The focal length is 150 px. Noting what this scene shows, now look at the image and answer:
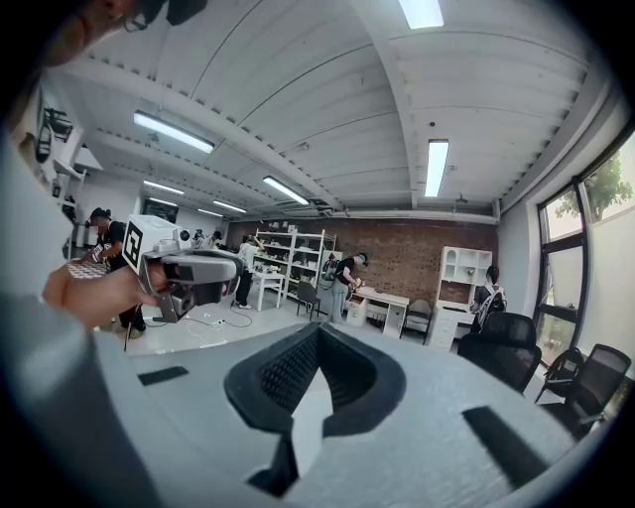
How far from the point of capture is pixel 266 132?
5.852ft

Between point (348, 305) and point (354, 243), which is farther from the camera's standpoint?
point (354, 243)

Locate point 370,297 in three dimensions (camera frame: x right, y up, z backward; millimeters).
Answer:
(1072, -1019, -2926)

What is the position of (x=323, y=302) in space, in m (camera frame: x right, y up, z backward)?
(0.128, -1.318, -3.519)

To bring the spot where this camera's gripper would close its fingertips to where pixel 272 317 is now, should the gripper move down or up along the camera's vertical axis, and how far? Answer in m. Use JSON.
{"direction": "down", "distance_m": 1.336}

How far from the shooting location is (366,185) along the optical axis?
113.47 inches

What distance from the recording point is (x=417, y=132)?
1298 millimetres

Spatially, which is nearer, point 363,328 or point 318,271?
point 363,328

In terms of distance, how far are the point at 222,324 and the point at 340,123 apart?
3.343 m

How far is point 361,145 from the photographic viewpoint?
5.928 feet

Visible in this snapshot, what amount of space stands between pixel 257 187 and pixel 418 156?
377.7 cm

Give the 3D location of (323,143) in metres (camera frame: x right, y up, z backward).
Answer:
(0.076, 1.512, -1.913)

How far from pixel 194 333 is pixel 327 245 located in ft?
11.829

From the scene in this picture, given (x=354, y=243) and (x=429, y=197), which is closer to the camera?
(x=429, y=197)

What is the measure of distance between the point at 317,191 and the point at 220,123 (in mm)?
2263

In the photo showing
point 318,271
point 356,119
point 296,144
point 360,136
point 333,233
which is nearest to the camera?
point 356,119

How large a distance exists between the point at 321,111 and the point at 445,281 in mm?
3645

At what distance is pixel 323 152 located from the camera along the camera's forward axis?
211.2cm

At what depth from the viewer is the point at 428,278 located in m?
2.773

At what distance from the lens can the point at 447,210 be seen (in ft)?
9.054

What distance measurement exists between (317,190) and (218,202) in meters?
3.522

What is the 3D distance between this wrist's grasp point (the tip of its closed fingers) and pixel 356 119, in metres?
2.044

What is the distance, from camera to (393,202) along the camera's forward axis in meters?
3.399

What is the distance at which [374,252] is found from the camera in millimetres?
3539

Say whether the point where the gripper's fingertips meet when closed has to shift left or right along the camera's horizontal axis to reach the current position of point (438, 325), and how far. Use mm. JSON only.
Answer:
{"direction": "right", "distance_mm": 2109}

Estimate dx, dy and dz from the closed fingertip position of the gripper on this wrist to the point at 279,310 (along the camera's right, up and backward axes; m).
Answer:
(-0.894, -1.371, -3.123)

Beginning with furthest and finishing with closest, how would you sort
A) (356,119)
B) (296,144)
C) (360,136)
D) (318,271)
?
(318,271), (296,144), (360,136), (356,119)
